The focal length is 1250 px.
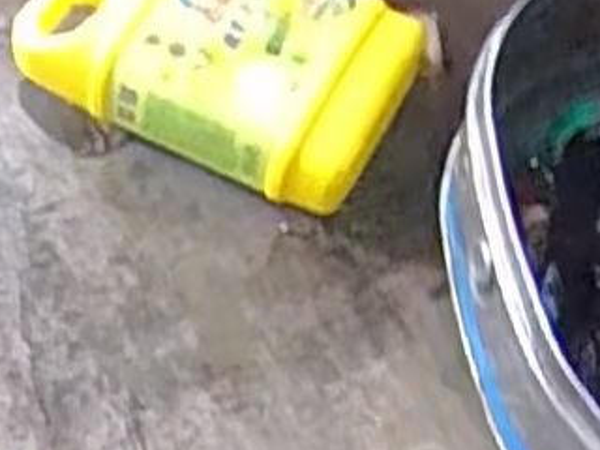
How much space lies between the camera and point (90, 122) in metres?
0.769

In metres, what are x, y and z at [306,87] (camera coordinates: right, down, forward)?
(0.003, -0.078, 0.725)

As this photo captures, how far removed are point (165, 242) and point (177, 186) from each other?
0.041 metres

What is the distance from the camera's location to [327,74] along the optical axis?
0.729m

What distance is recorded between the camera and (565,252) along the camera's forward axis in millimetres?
630

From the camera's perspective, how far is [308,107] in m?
0.717

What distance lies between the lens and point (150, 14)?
0.738 metres

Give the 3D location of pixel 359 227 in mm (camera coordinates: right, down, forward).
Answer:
(35, 2, 783)

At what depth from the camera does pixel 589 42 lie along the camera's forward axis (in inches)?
29.47

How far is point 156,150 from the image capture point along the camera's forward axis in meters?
0.762

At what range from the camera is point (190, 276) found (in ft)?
2.369

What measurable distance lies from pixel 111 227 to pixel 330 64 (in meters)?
0.160

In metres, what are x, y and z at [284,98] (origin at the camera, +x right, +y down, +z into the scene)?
(-0.010, -0.072, 0.719)

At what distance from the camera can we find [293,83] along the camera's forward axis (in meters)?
0.727
